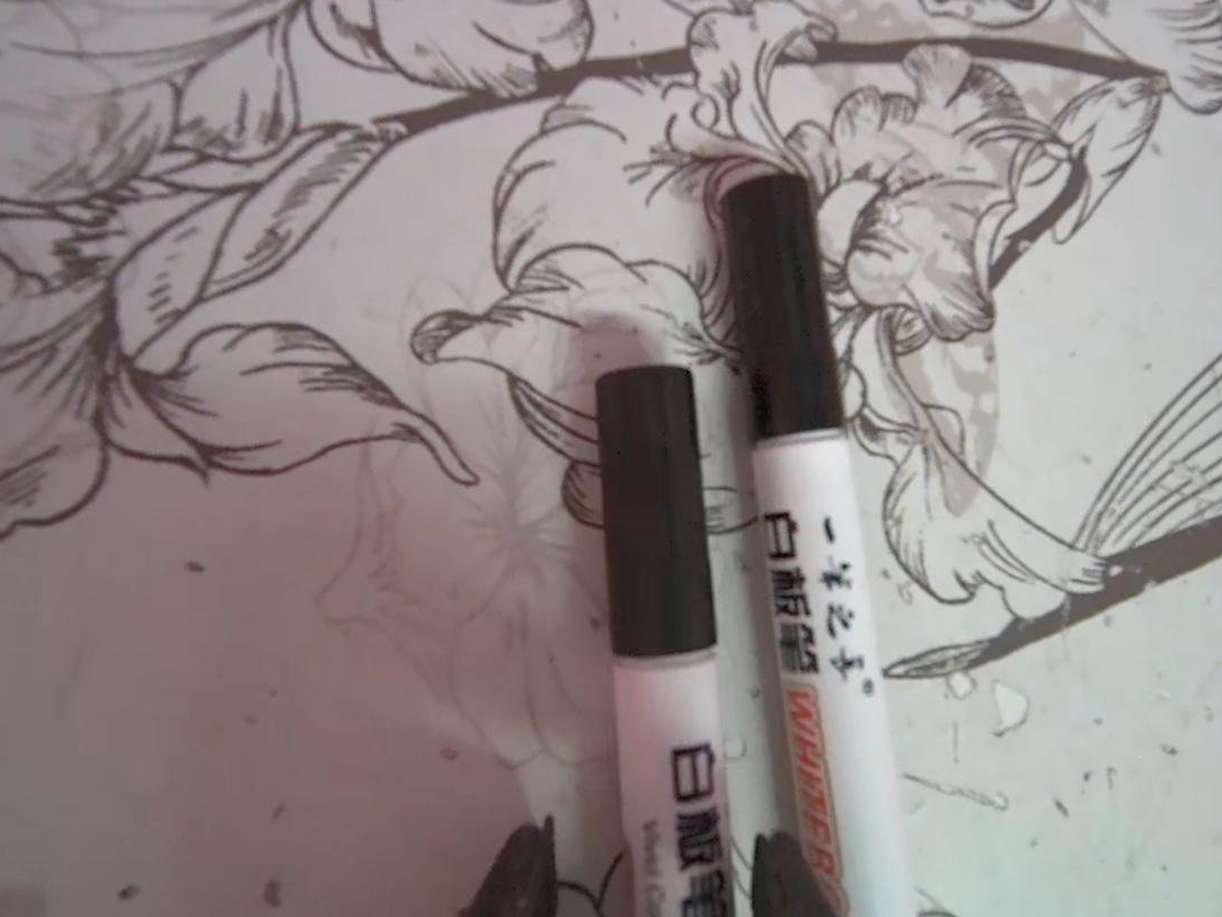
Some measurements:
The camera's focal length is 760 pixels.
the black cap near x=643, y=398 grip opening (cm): 1.3
